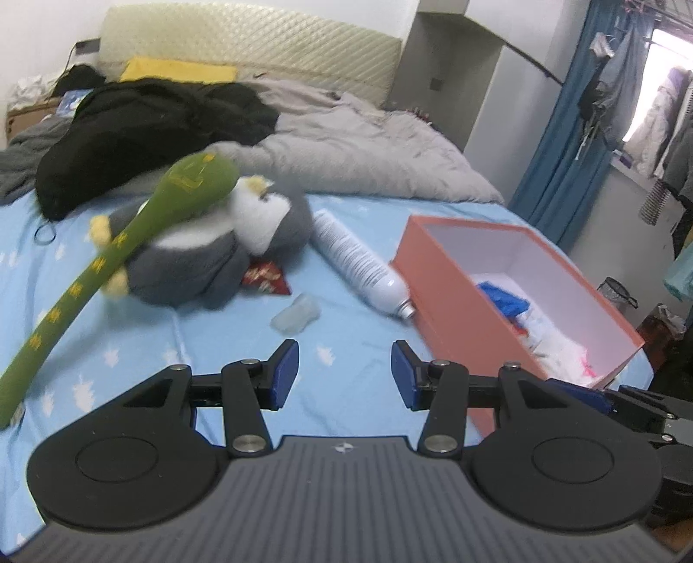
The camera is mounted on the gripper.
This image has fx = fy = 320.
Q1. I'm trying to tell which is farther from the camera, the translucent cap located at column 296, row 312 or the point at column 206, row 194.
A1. The translucent cap located at column 296, row 312

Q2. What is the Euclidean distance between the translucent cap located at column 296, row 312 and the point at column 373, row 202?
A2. 15.8 inches

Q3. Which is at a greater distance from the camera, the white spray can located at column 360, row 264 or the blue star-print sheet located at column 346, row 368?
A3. The white spray can

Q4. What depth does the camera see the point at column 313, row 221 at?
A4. 18.7 inches

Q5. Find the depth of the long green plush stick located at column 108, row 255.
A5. 10.7 inches

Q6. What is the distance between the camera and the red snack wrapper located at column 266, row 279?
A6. 16.3 inches

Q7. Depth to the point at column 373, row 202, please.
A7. 28.6 inches

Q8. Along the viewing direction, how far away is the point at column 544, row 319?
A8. 21.2 inches

